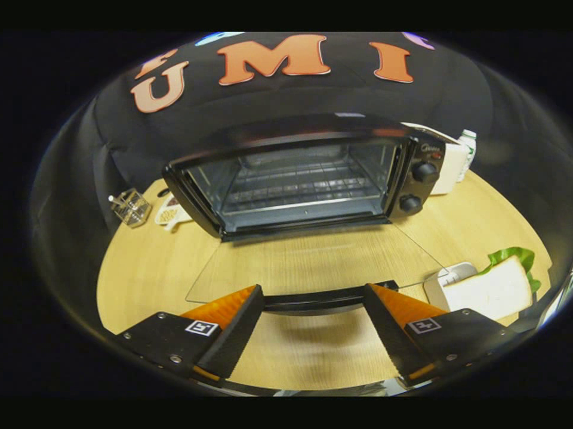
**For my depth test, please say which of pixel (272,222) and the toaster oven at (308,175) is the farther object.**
The toaster oven at (308,175) is farther.

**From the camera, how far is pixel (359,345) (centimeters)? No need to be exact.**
The camera is 18 centimeters from pixel (359,345).

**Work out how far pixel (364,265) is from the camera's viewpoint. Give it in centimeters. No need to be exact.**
The depth is 26 centimeters.

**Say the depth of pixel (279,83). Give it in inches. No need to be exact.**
I'd estimate 18 inches.

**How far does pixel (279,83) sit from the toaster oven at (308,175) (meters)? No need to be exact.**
About 0.36 meters, straight-line.

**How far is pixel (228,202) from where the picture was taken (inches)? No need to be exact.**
13 inches.

